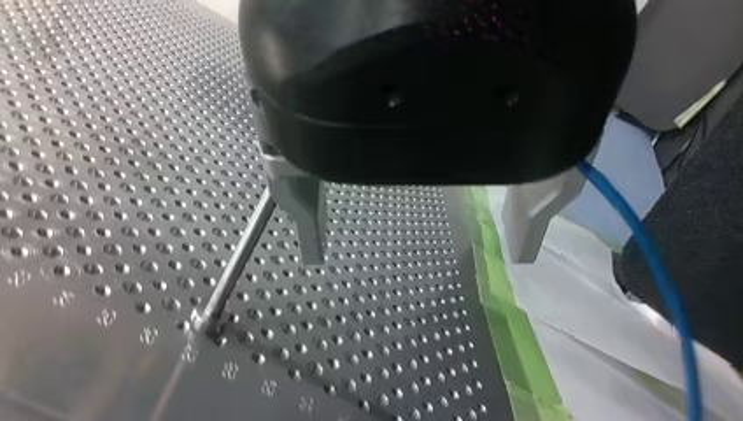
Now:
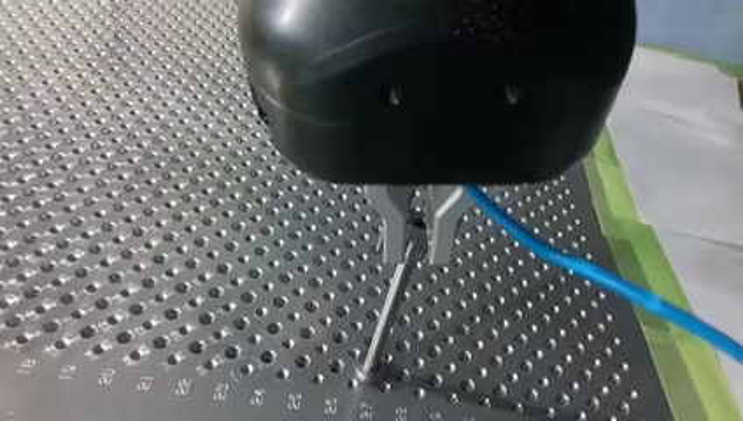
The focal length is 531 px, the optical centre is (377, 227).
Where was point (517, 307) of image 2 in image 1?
[386, 325]
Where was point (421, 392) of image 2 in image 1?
[261, 358]
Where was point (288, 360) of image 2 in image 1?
[115, 280]
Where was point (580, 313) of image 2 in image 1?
[447, 350]
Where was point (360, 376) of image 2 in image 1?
[195, 322]
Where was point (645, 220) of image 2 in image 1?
[521, 305]
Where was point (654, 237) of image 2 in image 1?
[528, 321]
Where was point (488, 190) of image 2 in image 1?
[381, 234]
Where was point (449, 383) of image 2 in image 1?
[296, 361]
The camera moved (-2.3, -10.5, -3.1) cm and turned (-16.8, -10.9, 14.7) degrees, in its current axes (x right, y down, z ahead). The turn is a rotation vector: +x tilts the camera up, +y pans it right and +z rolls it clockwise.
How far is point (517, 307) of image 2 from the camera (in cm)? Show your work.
Same point in image 1: (386, 325)
Lens distortion: small
With the camera's turn undone = (386, 325) rotated by (16.8, 10.9, -14.7) degrees = (493, 151)
Parallax in y = 151 - 307 = -156 px
Pixels from centre = 151 - 227 = -76 px
Depth = (focal length * move down - pixels from centre * move ahead) / parallax = (531 * (-10.5) - (-76) * (-3.1)) / (-156) = (-5575.5 - 235.6) / (-156) = -5811.1 / (-156) = 37.3 cm
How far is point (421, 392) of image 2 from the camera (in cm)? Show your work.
Same point in image 1: (261, 358)
Lens distortion: small
With the camera's turn undone = (261, 358) rotated by (16.8, 10.9, -14.7) degrees = (381, 211)
Parallax in y = 211 - 392 = -181 px
Pixels from centre = 211 - 227 = -16 px
Depth = (focal length * move down - pixels from centre * move ahead) / parallax = (531 * (-10.5) - (-16) * (-3.1)) / (-181) = (-5575.5 - 49.6) / (-181) = -5625.1 / (-181) = 31.1 cm
